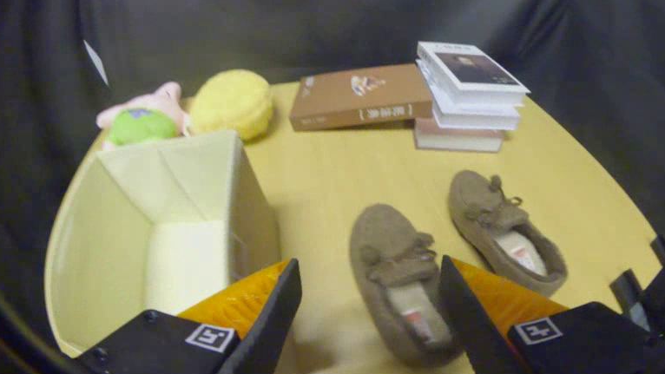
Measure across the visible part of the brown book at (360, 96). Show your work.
True span ≈ 26.7 cm
Edges: (293, 104), (428, 89)
Span in pixels = √((428 − 293)² + (104 − 89)²) = 136 px
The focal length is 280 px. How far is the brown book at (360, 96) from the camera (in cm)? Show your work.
Distance from the camera = focal length × true span / span in pixels = 280 × 26.7 / 136 = 55.0 cm
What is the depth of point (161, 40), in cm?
62.8
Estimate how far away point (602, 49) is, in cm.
69.0
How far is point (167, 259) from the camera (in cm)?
29.6
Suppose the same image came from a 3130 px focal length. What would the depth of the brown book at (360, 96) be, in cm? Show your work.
Distance from the camera = focal length × true span / span in pixels = 3130 × 26.7 / 136 = 614.5 cm
